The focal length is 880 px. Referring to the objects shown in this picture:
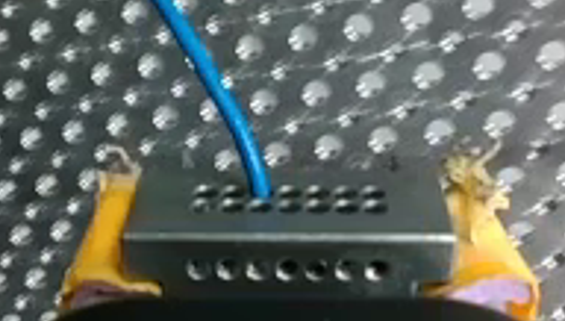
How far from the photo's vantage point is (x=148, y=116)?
334 millimetres

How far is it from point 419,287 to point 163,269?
1.30 inches

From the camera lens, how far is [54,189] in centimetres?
35.9

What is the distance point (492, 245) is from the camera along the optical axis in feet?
0.39

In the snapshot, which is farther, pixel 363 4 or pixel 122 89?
pixel 122 89

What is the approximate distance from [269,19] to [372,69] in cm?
4.0

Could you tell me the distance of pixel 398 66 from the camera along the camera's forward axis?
29.9cm

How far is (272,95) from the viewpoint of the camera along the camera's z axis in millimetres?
317

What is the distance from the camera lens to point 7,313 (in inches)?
15.27

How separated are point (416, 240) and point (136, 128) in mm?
240

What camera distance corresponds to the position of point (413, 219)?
0.370 ft

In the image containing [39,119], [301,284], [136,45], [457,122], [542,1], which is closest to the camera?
[301,284]

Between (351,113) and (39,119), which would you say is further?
(39,119)

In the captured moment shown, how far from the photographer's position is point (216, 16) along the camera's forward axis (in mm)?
312

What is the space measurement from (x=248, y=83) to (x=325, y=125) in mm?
31

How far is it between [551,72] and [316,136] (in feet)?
0.28

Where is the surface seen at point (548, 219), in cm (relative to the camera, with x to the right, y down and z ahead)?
(9.1, 2.0, 30.1)

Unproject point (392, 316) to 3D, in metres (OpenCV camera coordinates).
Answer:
(0.011, 0.015, 0.085)

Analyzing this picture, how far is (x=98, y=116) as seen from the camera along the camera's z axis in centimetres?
34.1

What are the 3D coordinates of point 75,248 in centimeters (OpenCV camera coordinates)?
(-8.6, 3.6, 36.5)

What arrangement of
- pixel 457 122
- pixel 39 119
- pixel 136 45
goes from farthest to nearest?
pixel 39 119, pixel 136 45, pixel 457 122

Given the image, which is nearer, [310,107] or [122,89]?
[310,107]
